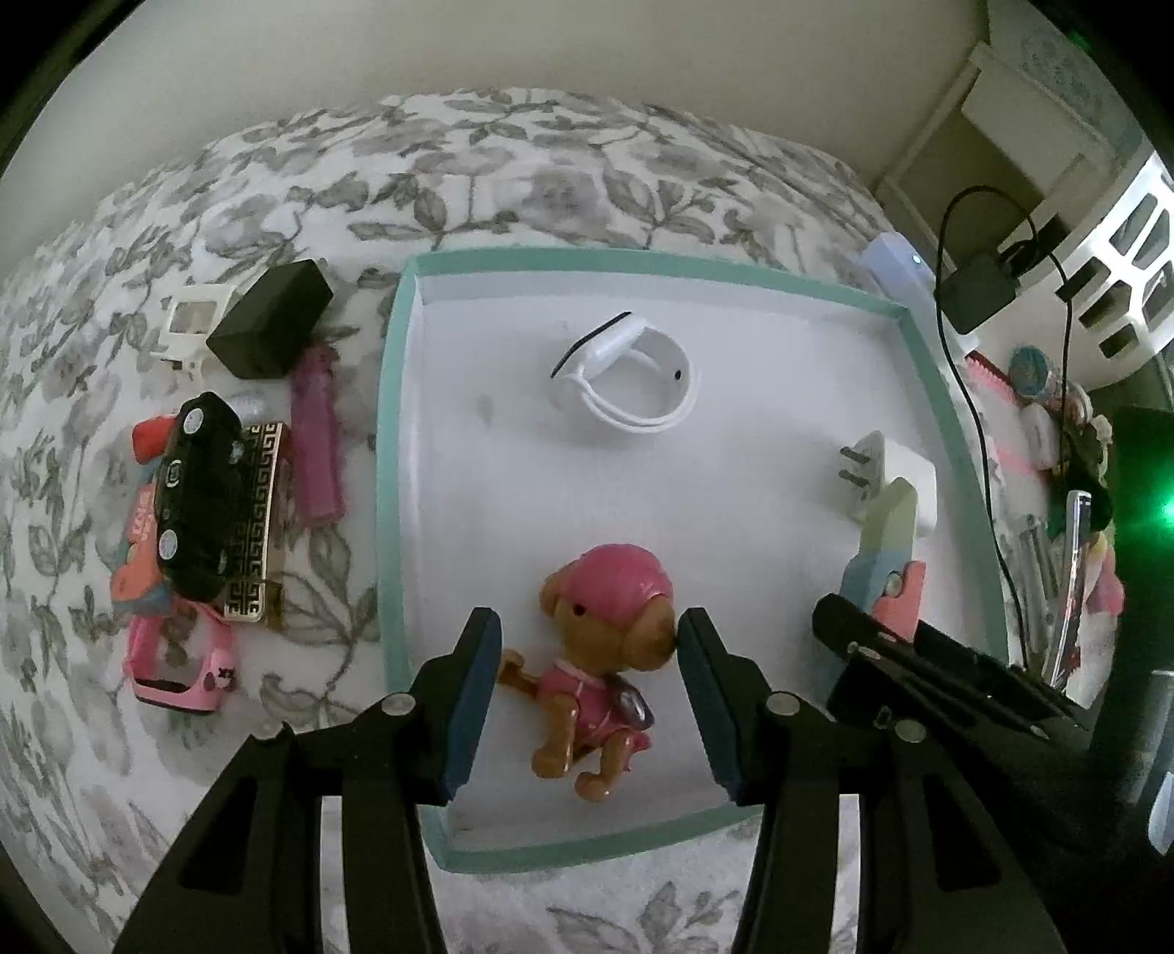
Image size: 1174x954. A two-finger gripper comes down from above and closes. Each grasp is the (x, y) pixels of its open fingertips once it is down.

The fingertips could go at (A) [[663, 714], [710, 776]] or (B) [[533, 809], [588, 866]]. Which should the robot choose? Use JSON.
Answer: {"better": "B", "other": "misses"}

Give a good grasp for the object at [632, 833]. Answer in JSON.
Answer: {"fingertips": [[586, 864], [588, 803]]}

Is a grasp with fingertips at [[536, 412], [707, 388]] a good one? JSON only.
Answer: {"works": true}

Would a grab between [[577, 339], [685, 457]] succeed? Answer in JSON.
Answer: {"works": true}

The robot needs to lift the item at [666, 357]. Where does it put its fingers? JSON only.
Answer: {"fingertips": [[539, 429], [693, 357]]}

